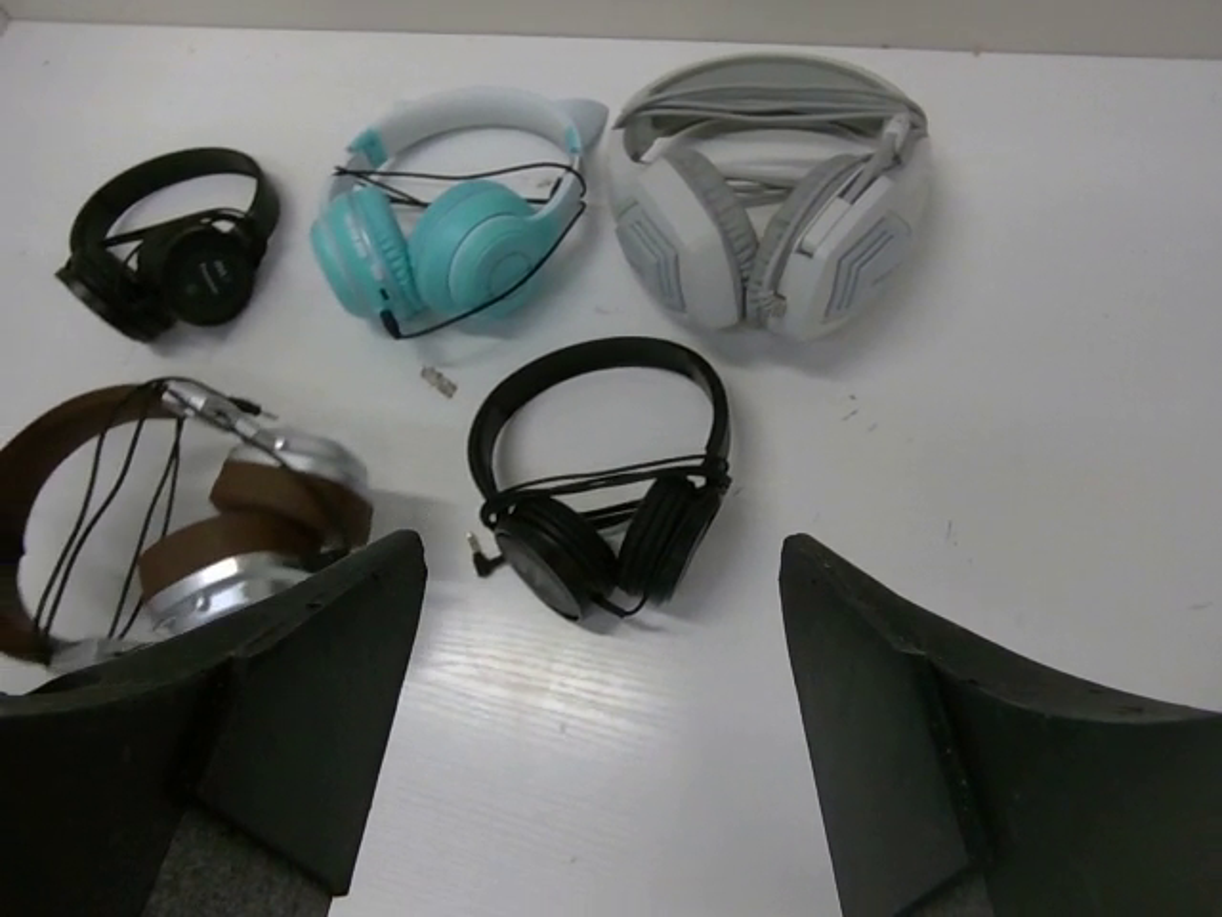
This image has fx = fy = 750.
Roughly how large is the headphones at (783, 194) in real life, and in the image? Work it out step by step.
Actual size: about 17.6 cm
Edges: (613, 173), (922, 212)
Size in the image = sqrt((922 - 613)^2 + (212 - 173)^2) = 311 px
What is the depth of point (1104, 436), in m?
0.41
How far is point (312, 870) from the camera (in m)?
0.10
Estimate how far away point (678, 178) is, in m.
0.40
